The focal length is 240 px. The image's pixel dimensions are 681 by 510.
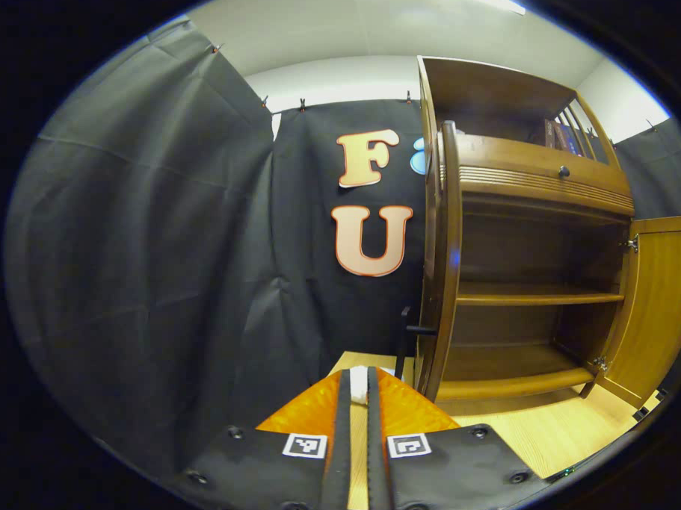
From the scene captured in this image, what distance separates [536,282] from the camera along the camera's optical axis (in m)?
0.587

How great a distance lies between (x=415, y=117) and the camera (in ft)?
3.041

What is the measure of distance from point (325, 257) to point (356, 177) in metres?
0.416

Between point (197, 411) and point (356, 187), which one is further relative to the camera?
point (356, 187)

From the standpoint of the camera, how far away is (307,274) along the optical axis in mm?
1054

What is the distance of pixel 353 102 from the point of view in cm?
103.6

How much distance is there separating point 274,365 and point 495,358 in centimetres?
86.5

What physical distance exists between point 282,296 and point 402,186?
721mm

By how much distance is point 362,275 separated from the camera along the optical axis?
0.985 meters

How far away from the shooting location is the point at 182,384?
1.608 feet

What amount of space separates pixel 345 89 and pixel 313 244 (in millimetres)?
1072

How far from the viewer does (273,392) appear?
825 mm

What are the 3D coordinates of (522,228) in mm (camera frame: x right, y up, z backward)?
(621, 111, -641)

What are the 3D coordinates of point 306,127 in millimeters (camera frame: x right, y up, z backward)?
(-185, 763, -1085)

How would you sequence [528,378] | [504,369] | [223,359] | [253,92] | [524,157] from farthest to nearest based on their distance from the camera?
1. [253,92]
2. [223,359]
3. [504,369]
4. [528,378]
5. [524,157]

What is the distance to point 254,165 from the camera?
0.894 m

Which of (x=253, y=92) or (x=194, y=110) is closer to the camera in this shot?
(x=194, y=110)

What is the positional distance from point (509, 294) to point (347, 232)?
0.688 metres

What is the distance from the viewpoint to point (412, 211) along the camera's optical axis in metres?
0.903

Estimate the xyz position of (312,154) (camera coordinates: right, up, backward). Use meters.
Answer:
(-0.138, 0.548, -1.058)

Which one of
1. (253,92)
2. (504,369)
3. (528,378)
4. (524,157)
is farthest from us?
(253,92)

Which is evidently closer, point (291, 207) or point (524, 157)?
point (524, 157)

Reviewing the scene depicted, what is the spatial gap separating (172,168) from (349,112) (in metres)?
0.926
